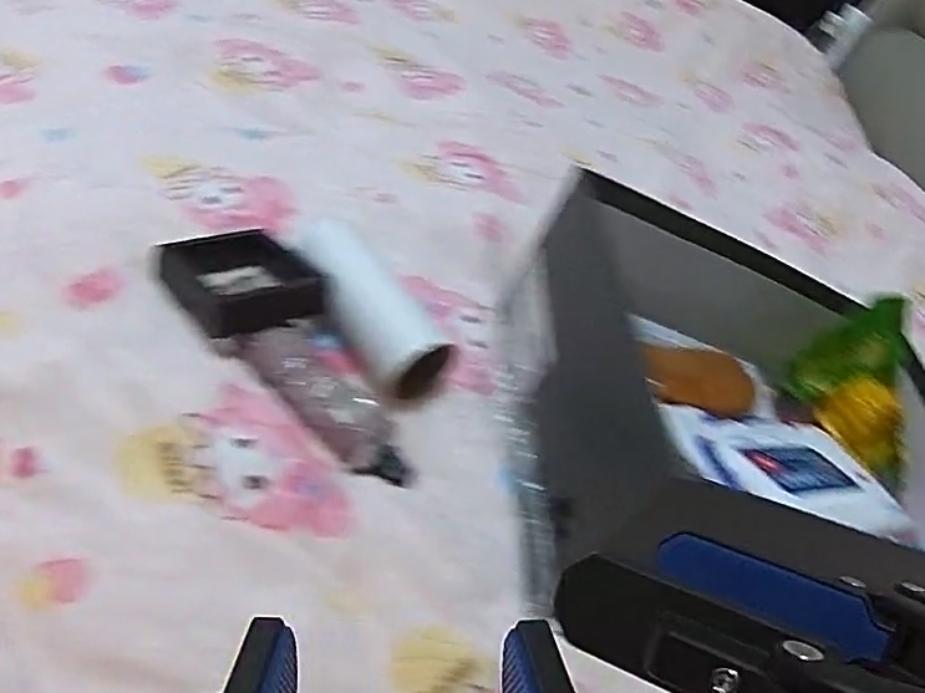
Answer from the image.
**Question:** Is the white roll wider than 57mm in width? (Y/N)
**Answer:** N

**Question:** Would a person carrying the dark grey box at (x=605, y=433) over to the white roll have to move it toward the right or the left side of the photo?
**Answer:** left

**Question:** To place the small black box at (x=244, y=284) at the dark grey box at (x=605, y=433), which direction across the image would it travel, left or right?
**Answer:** right

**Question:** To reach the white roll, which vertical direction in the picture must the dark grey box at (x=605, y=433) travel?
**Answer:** up

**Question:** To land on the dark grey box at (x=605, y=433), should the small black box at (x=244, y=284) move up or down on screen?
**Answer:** down

